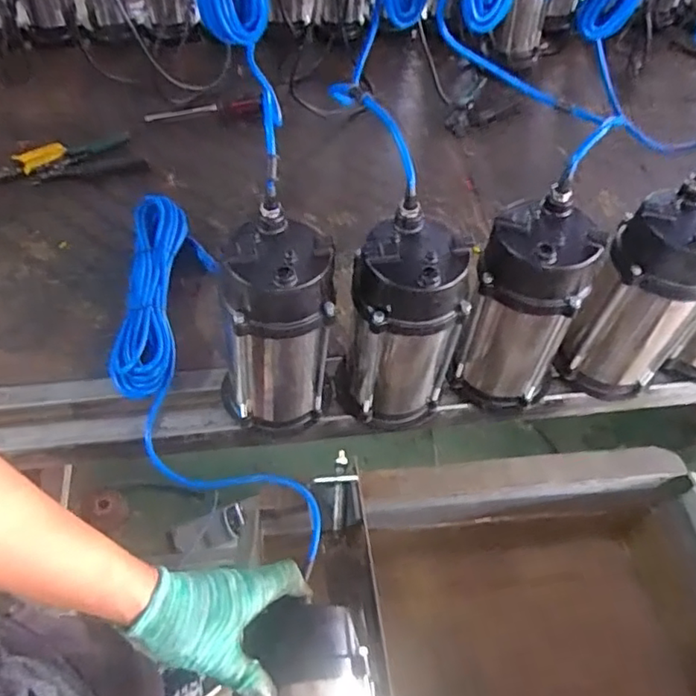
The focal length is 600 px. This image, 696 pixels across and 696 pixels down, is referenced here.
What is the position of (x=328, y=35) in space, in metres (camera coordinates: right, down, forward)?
(-0.047, -0.672, 1.347)

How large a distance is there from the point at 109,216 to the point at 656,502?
0.93 metres

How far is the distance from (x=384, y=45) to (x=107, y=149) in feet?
2.12

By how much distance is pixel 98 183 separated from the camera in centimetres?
104.4

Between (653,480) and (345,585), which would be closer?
(345,585)

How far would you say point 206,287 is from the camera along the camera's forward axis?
34.97 inches

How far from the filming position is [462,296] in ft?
2.09

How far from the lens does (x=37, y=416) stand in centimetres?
75.8

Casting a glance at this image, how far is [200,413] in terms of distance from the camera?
0.75 metres

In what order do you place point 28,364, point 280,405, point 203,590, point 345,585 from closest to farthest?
point 203,590
point 345,585
point 280,405
point 28,364

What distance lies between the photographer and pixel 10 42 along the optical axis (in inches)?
49.07

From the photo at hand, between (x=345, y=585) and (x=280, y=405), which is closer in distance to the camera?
(x=345, y=585)

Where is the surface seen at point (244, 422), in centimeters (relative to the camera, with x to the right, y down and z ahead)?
(-13.3, 9.8, 74.1)

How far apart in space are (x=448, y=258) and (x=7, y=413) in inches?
22.92

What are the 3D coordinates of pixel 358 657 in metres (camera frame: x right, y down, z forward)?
(0.007, 0.270, 0.497)

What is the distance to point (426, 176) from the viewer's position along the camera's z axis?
1.19m

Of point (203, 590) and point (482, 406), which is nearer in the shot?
point (203, 590)

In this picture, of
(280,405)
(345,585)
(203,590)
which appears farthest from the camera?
(280,405)

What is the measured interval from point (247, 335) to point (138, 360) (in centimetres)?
20.6

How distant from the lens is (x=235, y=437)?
0.77 meters

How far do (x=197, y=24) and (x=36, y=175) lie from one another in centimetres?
50.8

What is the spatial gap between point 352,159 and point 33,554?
87.6cm

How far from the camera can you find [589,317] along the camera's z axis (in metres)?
0.78
